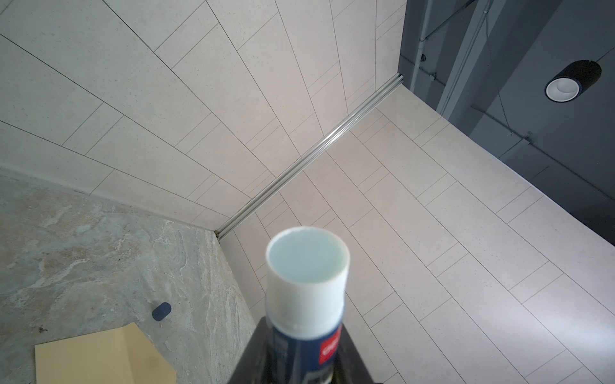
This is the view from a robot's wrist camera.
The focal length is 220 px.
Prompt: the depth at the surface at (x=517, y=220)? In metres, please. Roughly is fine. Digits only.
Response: 0.63

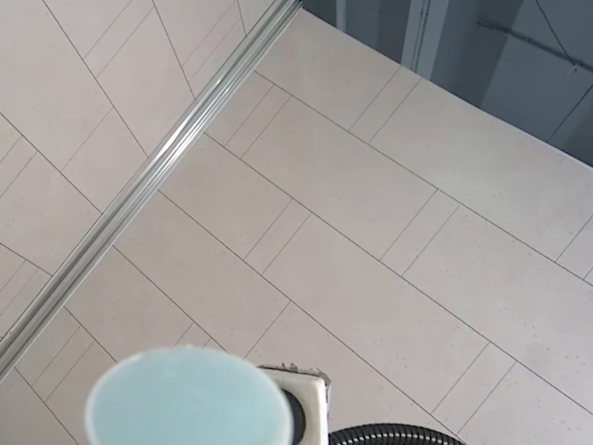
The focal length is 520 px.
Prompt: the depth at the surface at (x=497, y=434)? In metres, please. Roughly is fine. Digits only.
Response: 0.73

